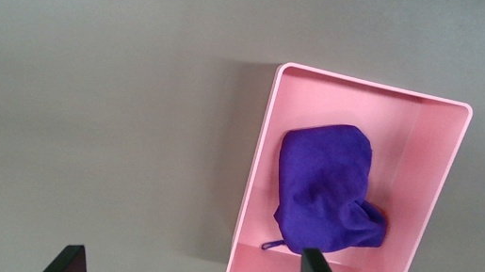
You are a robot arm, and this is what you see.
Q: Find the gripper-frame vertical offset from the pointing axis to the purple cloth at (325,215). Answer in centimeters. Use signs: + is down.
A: 12.6
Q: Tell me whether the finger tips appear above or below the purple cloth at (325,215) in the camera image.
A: below
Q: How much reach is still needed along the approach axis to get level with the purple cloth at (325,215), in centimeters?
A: 37.8
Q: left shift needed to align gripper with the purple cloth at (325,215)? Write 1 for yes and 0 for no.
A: 0
